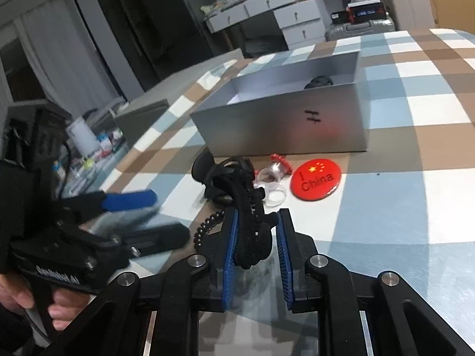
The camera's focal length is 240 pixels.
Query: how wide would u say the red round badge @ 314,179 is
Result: About 0.043 meters.
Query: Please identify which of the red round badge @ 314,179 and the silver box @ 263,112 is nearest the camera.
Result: The red round badge.
